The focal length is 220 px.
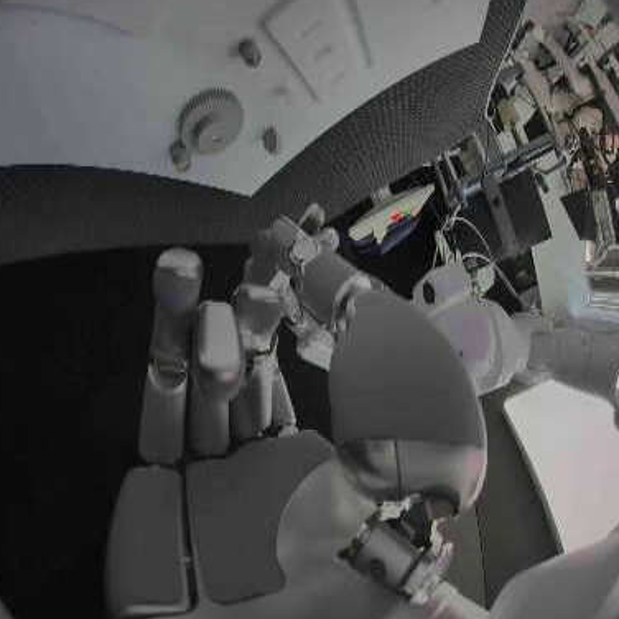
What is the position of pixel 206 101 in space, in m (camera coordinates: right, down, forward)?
(-0.082, -0.135, 0.136)

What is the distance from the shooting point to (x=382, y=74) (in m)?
0.193

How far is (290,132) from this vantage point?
0.238 metres

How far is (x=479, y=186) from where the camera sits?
97.0 centimetres

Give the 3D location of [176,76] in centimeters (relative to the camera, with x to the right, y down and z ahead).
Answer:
(-9.6, -13.7, 10.9)

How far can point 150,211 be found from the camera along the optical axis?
0.234 meters

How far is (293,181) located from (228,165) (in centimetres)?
15.2

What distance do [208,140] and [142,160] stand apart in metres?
0.070

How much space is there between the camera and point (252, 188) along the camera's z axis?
31.9cm

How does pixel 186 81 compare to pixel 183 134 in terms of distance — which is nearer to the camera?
pixel 186 81

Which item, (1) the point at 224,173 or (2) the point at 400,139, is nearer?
(1) the point at 224,173

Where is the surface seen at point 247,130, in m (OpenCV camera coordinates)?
(-0.065, -0.154, 0.203)

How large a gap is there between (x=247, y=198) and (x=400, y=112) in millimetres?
275

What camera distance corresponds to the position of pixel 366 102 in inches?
9.33

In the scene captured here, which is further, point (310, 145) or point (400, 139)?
point (400, 139)

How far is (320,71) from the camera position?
6.39 inches

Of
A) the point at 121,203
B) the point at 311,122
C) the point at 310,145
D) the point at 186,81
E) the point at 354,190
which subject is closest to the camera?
the point at 186,81

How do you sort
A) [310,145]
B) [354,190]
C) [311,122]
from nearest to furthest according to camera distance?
[311,122], [310,145], [354,190]

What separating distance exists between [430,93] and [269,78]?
0.259m

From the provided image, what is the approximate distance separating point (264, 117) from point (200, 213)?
17.2 centimetres

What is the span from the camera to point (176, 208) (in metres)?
0.263

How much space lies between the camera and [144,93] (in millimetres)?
103

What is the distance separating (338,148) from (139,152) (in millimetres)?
286
